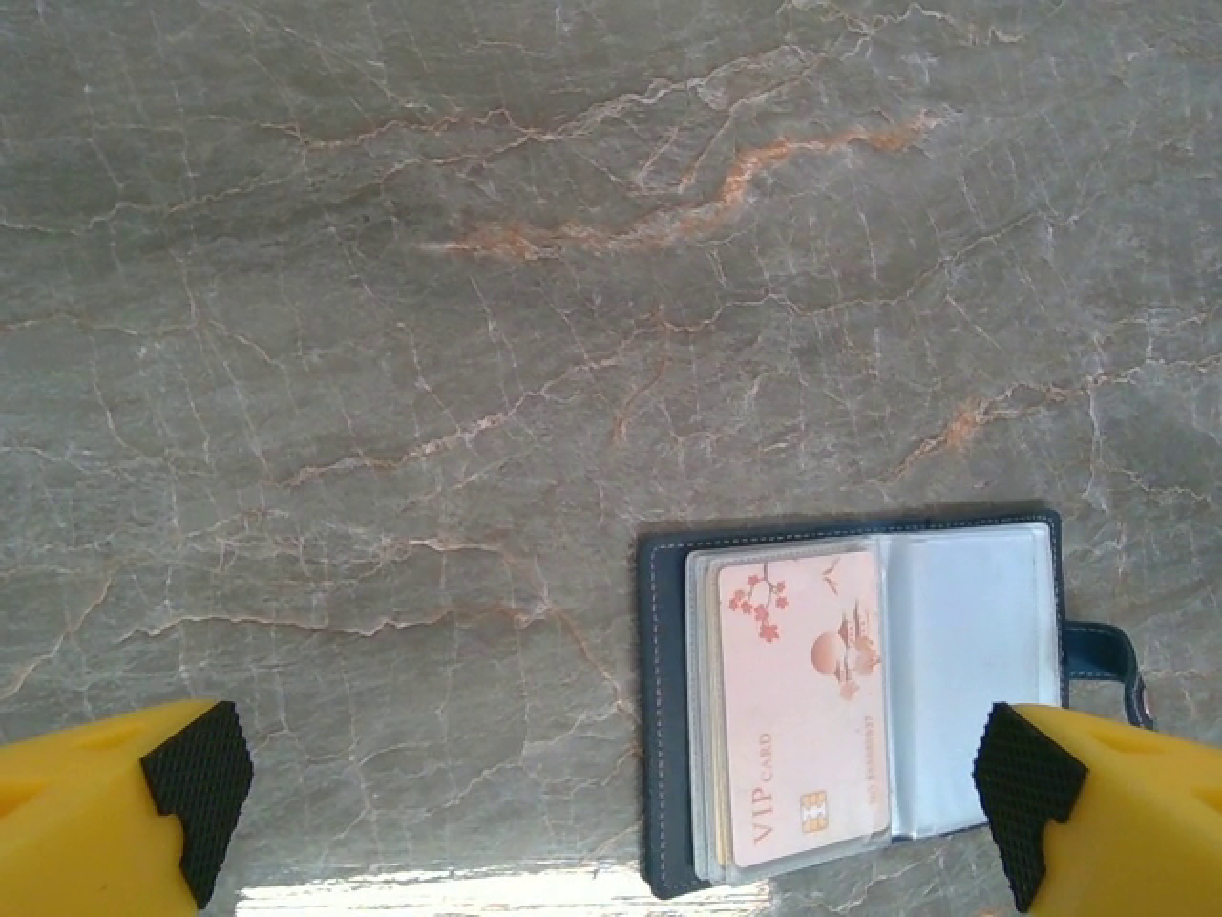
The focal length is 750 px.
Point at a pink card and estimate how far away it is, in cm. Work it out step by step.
Pixel: (799, 616)
Endpoints: (795, 558), (812, 849)
Span in the image = sqrt((812 - 795)^2 + (849 - 558)^2) = 291 px
True span: about 8.6 cm
Depth = focal length * true span / span in the image = 750 * 8.6 / 291 = 22.2 cm
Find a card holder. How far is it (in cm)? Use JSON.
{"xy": [1089, 650], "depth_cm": 26.1}
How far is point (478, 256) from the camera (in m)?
0.204
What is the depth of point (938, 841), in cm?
24.9
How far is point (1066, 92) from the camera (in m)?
0.274
